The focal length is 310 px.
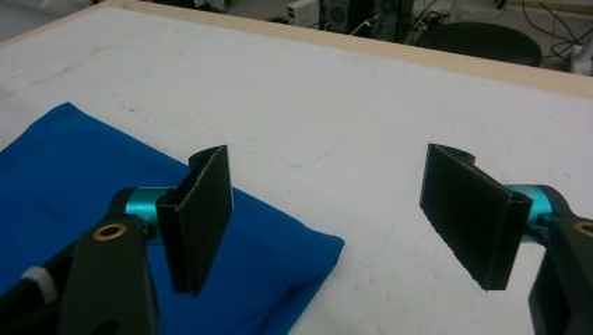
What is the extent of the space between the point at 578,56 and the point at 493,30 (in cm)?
94.1

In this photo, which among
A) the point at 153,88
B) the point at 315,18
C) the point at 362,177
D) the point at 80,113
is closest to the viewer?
the point at 362,177

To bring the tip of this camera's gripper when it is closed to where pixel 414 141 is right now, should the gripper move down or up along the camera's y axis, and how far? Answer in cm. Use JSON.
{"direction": "up", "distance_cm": 2.9}

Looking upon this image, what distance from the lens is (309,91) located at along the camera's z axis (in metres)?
0.330

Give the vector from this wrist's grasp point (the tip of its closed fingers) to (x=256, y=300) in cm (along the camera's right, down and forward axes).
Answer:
(-3.1, 7.1, 6.2)

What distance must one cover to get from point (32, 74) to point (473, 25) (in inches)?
41.30

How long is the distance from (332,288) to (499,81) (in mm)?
279

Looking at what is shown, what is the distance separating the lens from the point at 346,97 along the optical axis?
316 millimetres

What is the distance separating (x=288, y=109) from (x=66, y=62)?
36.9cm

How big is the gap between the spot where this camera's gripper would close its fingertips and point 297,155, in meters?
0.153

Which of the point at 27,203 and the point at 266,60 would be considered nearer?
the point at 27,203

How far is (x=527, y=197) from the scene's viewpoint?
70 millimetres

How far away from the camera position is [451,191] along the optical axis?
0.088m

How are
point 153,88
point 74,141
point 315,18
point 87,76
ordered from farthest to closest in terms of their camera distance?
point 315,18, point 87,76, point 153,88, point 74,141

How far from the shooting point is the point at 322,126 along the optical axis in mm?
288

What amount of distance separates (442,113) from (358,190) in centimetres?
12.4

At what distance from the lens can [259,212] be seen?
0.701 ft

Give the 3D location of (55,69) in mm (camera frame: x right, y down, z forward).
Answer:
(-346, -141, 434)

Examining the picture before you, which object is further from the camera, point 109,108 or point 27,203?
point 109,108

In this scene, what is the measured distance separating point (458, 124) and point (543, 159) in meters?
0.068

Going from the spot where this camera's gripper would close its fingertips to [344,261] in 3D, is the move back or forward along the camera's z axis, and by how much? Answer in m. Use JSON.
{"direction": "forward", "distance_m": 0.083}

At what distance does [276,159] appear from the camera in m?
0.263

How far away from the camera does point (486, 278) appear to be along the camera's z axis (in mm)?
77

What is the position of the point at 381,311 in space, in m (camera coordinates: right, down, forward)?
(0.049, 0.083, 0.173)

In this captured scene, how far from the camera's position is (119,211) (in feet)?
0.249

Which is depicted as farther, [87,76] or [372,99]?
[87,76]

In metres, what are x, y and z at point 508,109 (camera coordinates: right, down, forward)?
(0.197, -0.053, 0.280)
